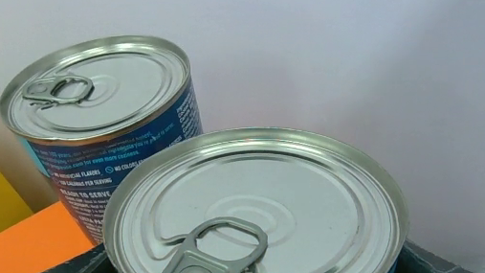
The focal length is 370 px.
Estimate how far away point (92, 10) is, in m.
0.319
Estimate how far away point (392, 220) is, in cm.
10.1
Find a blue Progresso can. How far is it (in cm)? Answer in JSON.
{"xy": [99, 105], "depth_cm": 16.6}
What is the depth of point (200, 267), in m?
0.089
